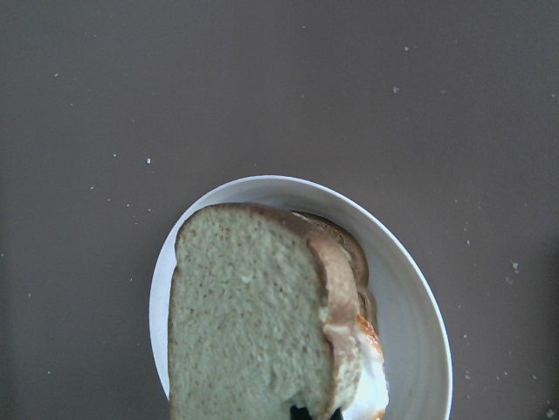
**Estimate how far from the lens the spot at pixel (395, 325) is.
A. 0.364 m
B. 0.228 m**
B

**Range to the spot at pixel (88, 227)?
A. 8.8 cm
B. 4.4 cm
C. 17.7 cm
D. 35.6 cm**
D

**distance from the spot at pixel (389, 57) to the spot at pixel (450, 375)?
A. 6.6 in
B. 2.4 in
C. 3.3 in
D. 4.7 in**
A

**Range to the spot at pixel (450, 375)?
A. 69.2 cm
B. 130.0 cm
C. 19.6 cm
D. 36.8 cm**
C

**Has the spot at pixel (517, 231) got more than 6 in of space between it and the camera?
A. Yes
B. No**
A

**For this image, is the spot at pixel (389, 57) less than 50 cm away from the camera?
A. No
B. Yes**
B

